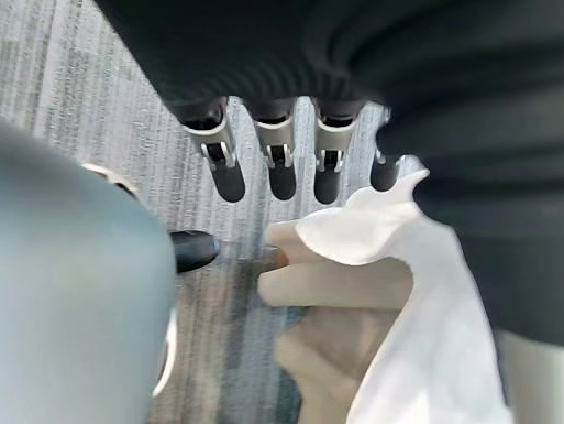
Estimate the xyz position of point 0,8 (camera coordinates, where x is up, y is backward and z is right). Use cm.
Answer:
(29.8, -52.4, -41.3)

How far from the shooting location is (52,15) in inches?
21.18

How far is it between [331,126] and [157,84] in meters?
0.073

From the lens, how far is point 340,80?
0.074m

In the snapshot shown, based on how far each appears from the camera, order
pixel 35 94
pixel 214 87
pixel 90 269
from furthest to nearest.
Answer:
pixel 35 94
pixel 90 269
pixel 214 87

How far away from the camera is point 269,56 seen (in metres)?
0.073

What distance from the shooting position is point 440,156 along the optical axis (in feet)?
0.195

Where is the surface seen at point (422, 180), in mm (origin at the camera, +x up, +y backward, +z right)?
(7, -70, 30)

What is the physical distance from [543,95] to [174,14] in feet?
0.213

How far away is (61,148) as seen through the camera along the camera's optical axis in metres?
0.522

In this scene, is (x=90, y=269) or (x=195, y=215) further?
(x=195, y=215)

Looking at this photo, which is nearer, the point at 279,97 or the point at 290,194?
the point at 279,97

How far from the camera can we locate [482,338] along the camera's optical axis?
18.7cm

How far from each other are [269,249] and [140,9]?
21.35 inches

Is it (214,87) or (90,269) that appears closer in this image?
(214,87)

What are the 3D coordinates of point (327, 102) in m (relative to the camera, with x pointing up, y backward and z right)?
(0.036, -0.113, 0.015)

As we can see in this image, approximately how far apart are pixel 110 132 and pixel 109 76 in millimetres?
88

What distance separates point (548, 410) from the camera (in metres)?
0.066

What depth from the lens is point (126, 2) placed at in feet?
0.219

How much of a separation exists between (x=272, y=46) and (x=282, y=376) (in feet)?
2.009

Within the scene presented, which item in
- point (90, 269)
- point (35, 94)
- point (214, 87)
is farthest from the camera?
point (35, 94)

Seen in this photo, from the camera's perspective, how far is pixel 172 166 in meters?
0.555

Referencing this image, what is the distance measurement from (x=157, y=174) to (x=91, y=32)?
0.236 metres
